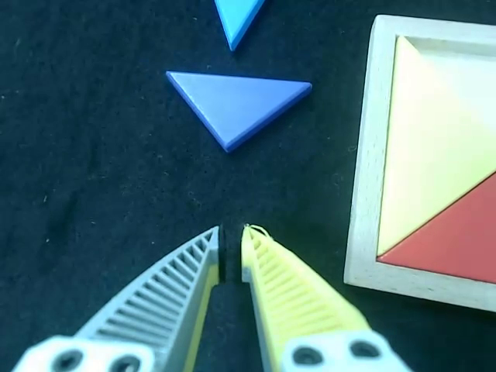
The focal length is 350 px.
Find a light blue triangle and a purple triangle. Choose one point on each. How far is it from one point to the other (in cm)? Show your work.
Light blue triangle: at (236, 17), depth ≈ 16.4 cm
Purple triangle: at (236, 105), depth ≈ 15.1 cm
Gap in the image plane ≈ 4.3 cm
Depth gap = 16.4 - 15.1 = 1.3 cm
Distance = √(gap in the image plane² + depth gap²) = √(4.3² + 1.3²) = 4.5 cm
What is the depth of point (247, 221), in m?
0.15
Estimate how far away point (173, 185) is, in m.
0.15
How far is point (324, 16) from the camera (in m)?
0.17
